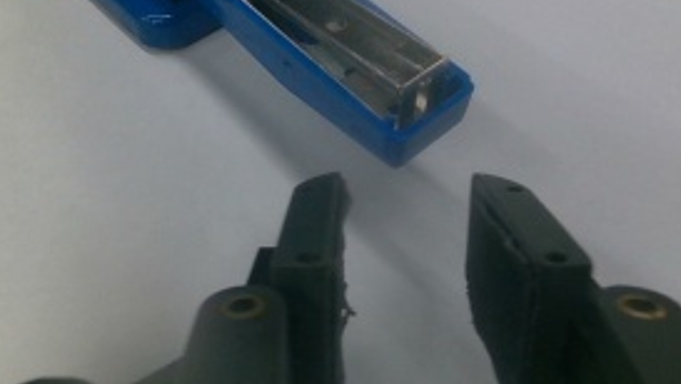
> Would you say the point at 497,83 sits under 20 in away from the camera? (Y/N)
Y.
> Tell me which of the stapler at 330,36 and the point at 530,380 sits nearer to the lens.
The point at 530,380.
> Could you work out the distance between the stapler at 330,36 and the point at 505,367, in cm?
Approx. 7.5 cm.
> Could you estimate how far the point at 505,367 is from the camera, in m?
Approx. 0.080 m.
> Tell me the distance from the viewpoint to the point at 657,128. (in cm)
Approx. 15.2 cm.
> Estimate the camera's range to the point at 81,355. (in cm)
Approx. 11.8 cm.
